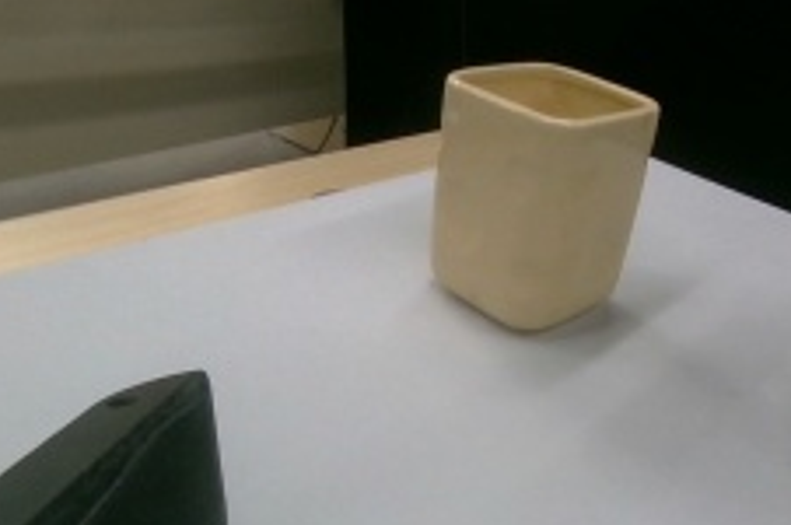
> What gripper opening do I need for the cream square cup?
9.8 cm
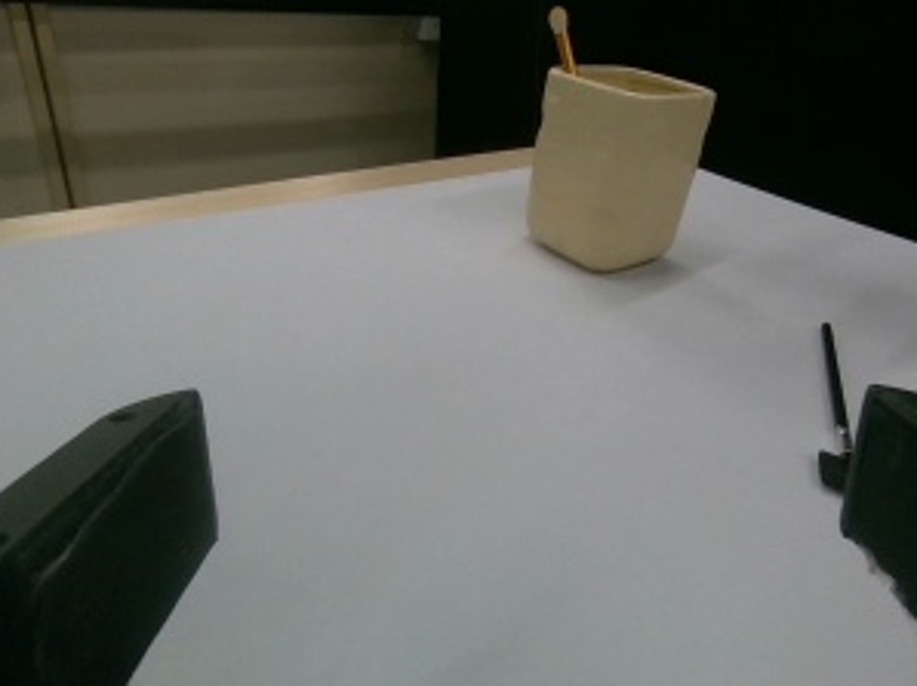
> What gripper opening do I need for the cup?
10.0 cm
